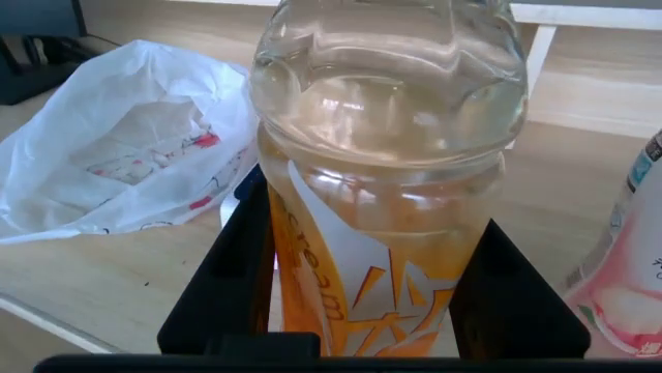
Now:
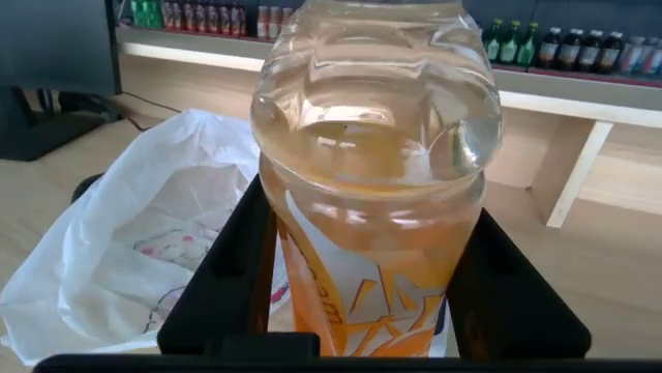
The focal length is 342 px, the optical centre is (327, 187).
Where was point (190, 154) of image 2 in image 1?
[148, 89]
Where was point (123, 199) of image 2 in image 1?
[74, 125]
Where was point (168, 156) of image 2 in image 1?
[121, 89]
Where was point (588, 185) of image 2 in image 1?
[552, 108]
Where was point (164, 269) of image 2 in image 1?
[108, 185]
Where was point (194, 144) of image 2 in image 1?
[149, 78]
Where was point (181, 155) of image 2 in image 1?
[138, 90]
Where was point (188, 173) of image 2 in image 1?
[147, 108]
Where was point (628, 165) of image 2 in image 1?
[591, 81]
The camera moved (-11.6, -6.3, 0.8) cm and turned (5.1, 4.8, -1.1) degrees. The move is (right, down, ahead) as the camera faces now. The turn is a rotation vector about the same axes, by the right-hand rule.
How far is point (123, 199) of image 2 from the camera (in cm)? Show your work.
In image 1: (74, 125)
Lens distortion: small
Corrected for the turn = (74, 125) rotated by (-5.1, -4.8, 1.1) degrees = (32, 147)
Disparity in x = 32 - 123 = -91 px
Pixels from centre = 32 - 327 = -295 px
Depth = (focal length * move right - pixels from centre * move ahead) / disparity = (342 * (-11.6) - (-295) * 0.8) / (-91) = (-3967.2 - (-236)) / (-91) = -3731.2 / (-91) = 41.0 cm
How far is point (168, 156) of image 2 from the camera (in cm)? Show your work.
In image 1: (121, 89)
Lens distortion: small
Corrected for the turn = (121, 89) rotated by (-5.1, -4.8, 1.1) degrees = (87, 112)
Disparity in x = 87 - 168 = -81 px
Pixels from centre = 87 - 327 = -240 px
Depth = (focal length * move right - pixels from centre * move ahead) / disparity = (342 * (-11.6) - (-240) * 0.8) / (-81) = (-3967.2 - (-192)) / (-81) = -3775.2 / (-81) = 46.6 cm
